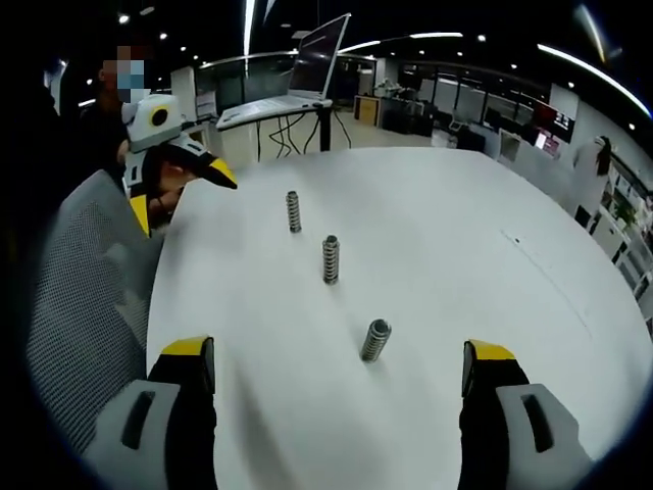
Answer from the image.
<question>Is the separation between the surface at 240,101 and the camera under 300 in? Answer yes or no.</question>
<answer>Yes</answer>
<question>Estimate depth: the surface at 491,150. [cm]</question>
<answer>Roughly 303.9 cm</answer>
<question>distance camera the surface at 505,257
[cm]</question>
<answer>Roughly 27.2 cm</answer>
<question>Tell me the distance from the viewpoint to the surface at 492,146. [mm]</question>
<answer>Roughly 2999 mm</answer>
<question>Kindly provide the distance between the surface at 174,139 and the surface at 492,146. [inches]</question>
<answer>Roughly 183.4 in</answer>
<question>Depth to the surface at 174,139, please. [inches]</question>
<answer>Roughly 8.1 in</answer>
